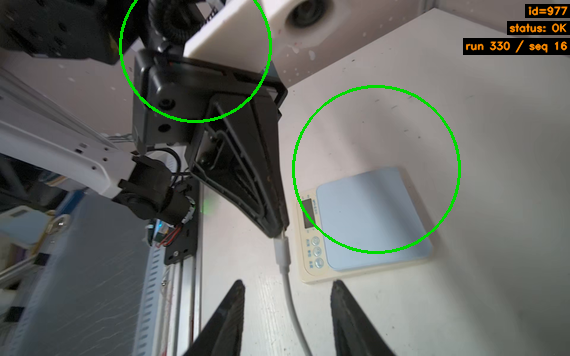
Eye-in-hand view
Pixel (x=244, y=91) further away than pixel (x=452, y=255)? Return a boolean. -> False
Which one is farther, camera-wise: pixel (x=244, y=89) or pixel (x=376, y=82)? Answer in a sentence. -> Pixel (x=376, y=82), it's more distant.
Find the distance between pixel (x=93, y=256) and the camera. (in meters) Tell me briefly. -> About 0.496 metres.
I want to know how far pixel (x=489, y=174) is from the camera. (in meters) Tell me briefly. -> Roughly 0.280 metres from the viewpoint.
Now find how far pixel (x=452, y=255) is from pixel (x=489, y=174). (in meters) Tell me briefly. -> Straight line: 0.125 metres.
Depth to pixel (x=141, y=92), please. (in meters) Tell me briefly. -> Maybe 0.103 metres.
